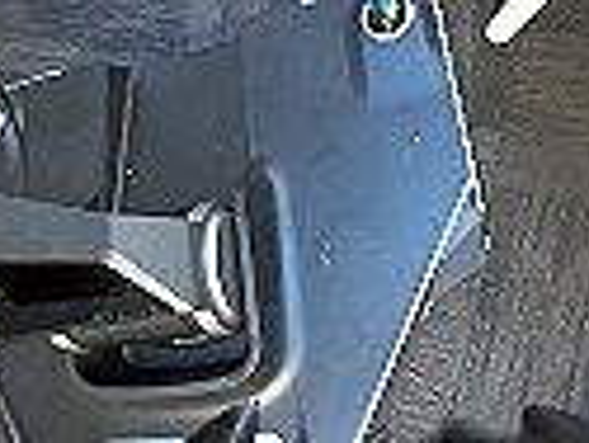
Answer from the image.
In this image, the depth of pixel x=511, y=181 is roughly 0.663 meters.
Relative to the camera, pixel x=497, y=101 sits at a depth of 0.686 meters.
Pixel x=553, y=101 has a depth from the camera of 0.667 meters.
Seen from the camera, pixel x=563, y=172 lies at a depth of 0.648 meters.
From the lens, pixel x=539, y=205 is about 0.648 meters away.
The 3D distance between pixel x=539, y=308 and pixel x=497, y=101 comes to 0.354 meters.
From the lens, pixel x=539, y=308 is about 0.627 meters away.
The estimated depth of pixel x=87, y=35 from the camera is 0.916 meters.
